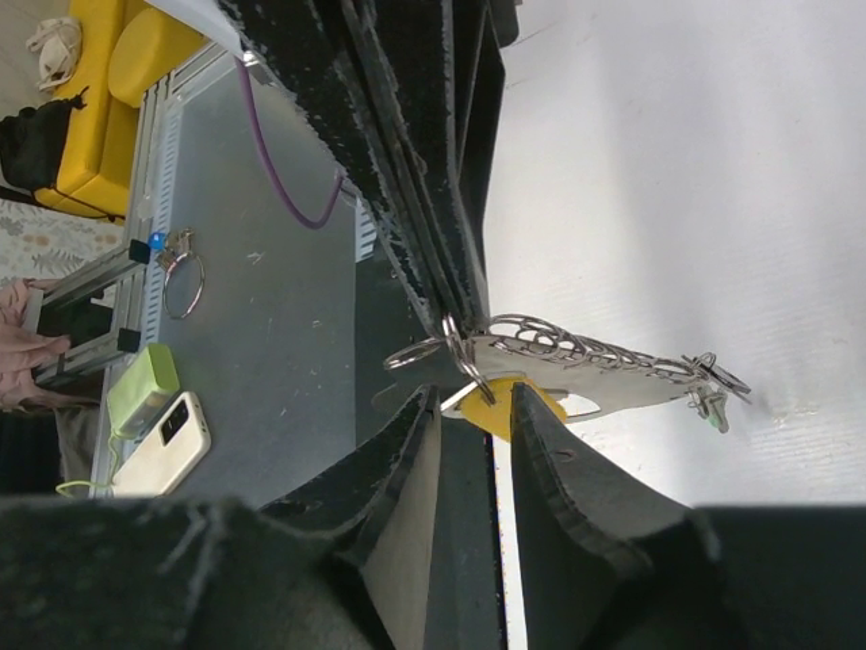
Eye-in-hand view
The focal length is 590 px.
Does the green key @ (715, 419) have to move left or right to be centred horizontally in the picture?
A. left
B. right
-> A
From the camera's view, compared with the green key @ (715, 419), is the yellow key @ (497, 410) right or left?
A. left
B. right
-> A
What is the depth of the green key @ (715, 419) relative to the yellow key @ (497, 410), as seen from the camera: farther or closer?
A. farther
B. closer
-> A
